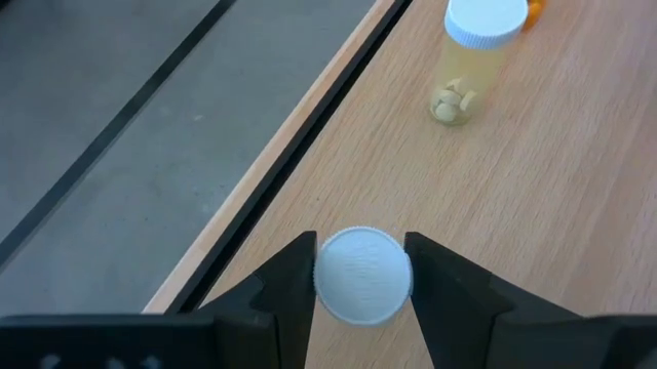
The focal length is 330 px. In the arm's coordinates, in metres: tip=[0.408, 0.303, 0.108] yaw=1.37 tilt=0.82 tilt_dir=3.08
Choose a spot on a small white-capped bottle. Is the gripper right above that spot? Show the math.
Small white-capped bottle: pixel (361, 276)
Going straight down, the gripper lands at: (362, 245)
Gap right in the image ≈ 0.001 m
Gap up in the image ≈ -0.013 m
Image right, in the arm's axes = (cos(yaw), sin(yaw)) = (cos(1.37), sin(1.37)) = (0.199, 0.980)
Image up, in the arm's axes = (-sin(yaw), cos(yaw)) = (-0.980, 0.199)
Move = gap right * image right + gap up * image up = 0.001 * (0.199, 0.980) + (-0.013) * (-0.980, 0.199) = (0.013, -0.002) m
Goal = tip + move = (0.408, 0.303) + (0.013, -0.002) = (0.421, 0.301) m
Length of the move = sqrt(0.013^2 + (-0.002)^2) = 0.013 m
Lined up (within 0.02 m)? 0.013 < 0.02, so yes
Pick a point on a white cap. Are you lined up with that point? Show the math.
White cap: pixel (486, 18)
Going straight down, the gripper lands at: (362, 245)
Gap right in the image ≈ 0.046 m
Gap up in the image ≈ 0.069 m
Image right, in the arm's axes = (cos(yaw), sin(yaw)) = (cos(1.37), sin(1.37)) = (0.199, 0.980)
Image up, in the arm's axes = (-sin(yaw), cos(yaw)) = (-0.980, 0.199)
Move = gap right * image right + gap up * image up = 0.046 * (0.199, 0.980) + 0.069 * (-0.980, 0.199) = (-0.058, 0.059) m
Goal = tip + move = (0.408, 0.303) + (-0.058, 0.059) = (0.350, 0.362) m
Length of the move = sqrt((-0.058)^2 + 0.059^2) = 0.083 m
Lined up (within 0.02 m)? 0.083 >= 0.02, so no
